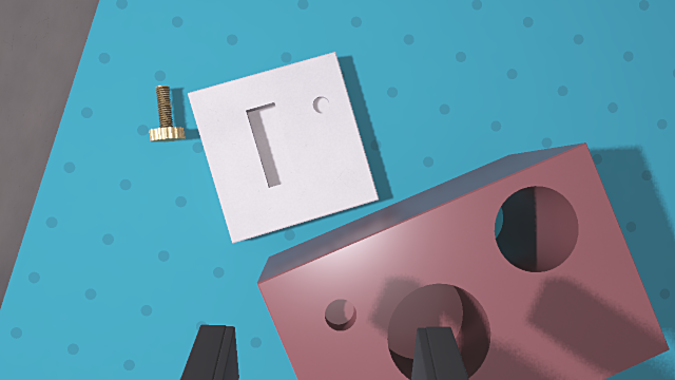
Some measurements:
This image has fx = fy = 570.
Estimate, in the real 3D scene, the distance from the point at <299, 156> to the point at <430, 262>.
8.3 centimeters
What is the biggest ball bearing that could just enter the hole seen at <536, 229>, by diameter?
2.9 centimeters
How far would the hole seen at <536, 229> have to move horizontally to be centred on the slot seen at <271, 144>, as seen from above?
9.6 centimeters
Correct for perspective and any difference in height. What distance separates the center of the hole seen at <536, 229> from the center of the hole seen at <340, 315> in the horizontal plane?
7.1 centimeters
